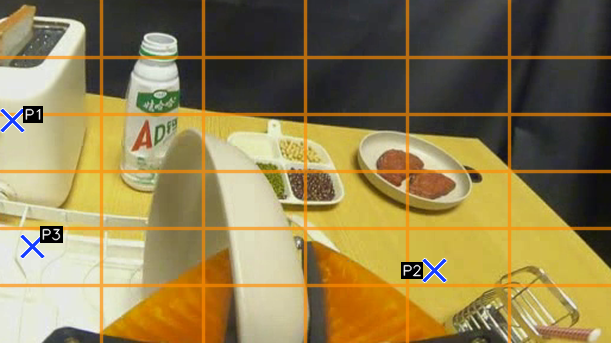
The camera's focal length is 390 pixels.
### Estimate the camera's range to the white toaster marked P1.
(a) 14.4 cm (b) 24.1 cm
b

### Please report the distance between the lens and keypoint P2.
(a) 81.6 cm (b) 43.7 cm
b

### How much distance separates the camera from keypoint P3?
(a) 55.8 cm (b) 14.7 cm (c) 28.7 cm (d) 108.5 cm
c

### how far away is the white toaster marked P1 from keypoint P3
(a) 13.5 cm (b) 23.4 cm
a

